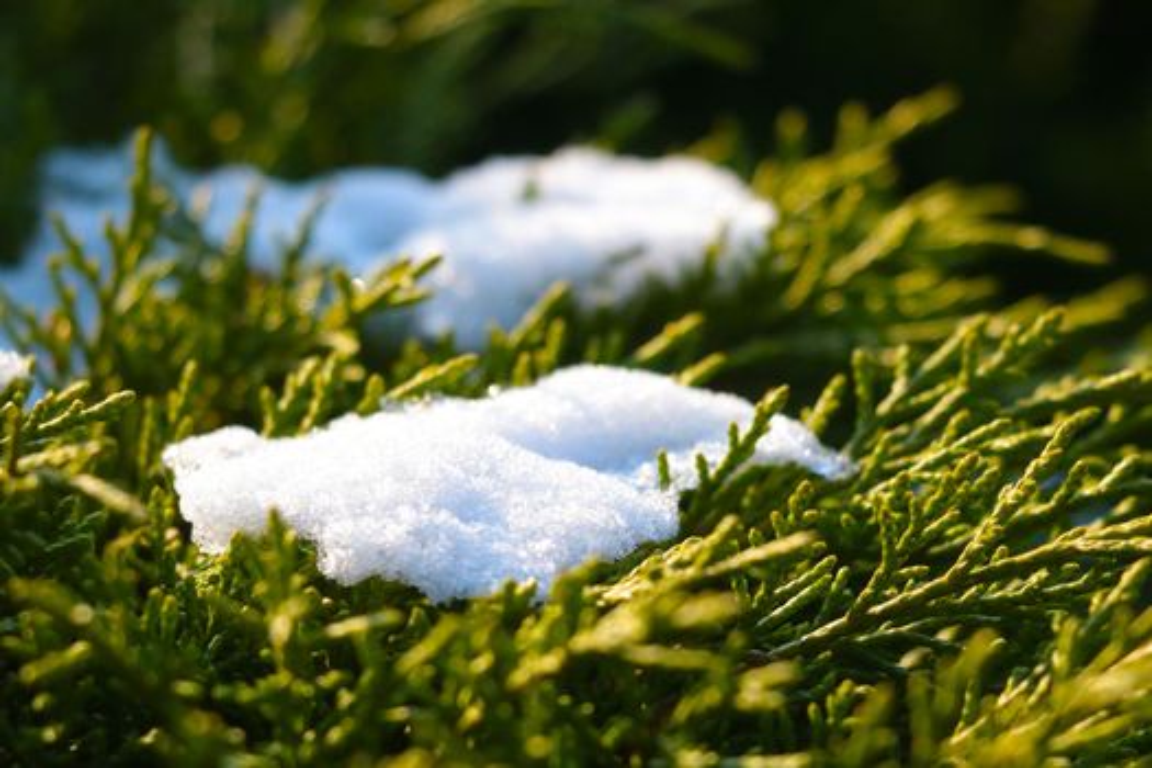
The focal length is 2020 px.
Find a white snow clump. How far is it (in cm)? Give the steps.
Location: (448, 220)
Edges: (40, 207), (764, 233)
Apparent size = sqrt((764 - 40)^2 + (233 - 207)^2) = 724 px
Physical size: about 12.5 cm
Depth = focal length * physical size / apparent size = 2020 * 12.5 / 724 = 34.9 cm
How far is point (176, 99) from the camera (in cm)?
37.4
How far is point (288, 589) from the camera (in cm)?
21.9
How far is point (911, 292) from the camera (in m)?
0.325
